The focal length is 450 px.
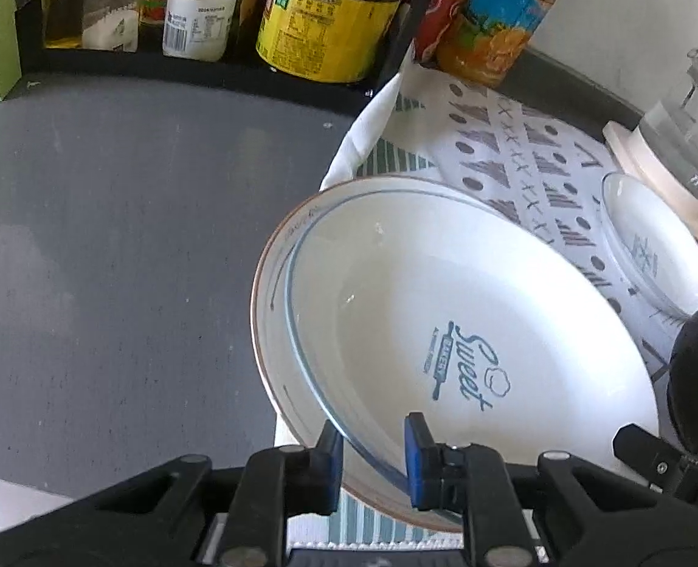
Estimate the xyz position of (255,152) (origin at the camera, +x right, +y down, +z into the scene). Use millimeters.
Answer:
(-68, -94, 312)

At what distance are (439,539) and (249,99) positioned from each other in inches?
13.28

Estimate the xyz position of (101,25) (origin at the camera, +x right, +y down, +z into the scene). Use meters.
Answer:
(-0.203, -0.213, 0.284)

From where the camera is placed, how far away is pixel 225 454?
7.83 inches

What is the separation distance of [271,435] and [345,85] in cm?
27.1

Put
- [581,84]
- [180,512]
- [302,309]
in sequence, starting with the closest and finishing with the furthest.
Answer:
1. [180,512]
2. [302,309]
3. [581,84]

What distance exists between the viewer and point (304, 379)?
16.6cm

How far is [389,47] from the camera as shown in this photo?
1.057 ft

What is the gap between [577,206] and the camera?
0.402 m

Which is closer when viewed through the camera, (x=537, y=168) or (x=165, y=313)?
(x=165, y=313)

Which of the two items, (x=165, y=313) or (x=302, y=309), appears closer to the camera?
(x=302, y=309)

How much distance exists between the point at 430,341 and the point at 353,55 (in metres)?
0.232

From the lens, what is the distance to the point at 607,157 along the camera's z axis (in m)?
0.487

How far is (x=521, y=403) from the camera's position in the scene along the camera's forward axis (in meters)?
0.211

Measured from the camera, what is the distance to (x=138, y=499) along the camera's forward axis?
0.248 ft

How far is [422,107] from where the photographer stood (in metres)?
0.399

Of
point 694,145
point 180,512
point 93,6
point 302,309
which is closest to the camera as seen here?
point 180,512

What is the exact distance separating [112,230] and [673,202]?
0.576 meters

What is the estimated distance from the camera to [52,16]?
273 mm

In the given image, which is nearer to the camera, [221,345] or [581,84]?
[221,345]

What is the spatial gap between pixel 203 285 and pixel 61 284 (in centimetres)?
8.5

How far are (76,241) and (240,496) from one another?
22.2 cm

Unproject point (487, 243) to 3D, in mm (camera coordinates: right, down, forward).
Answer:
(80, -24, 252)
